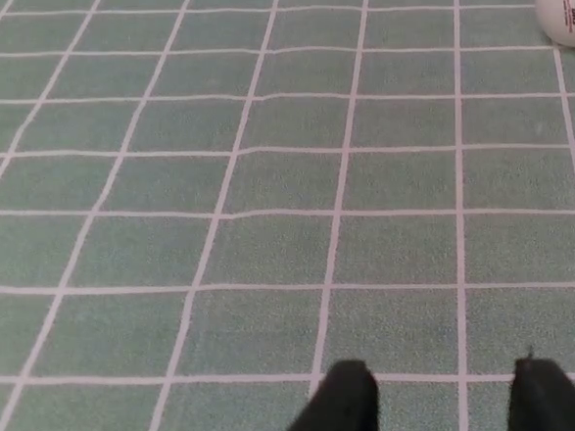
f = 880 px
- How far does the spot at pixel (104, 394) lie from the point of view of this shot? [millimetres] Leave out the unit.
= 299
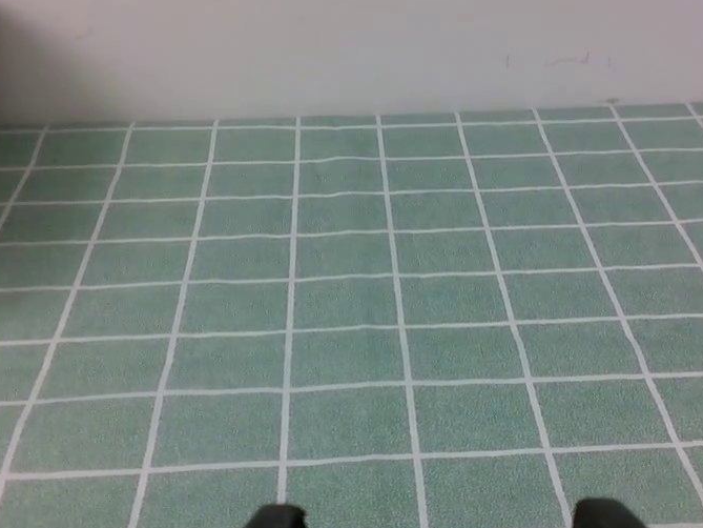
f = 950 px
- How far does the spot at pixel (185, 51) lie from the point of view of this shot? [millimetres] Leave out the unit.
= 563
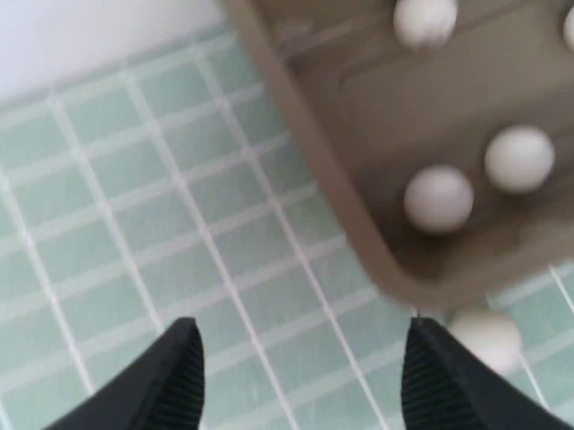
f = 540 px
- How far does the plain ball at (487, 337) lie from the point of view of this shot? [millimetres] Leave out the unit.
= 293
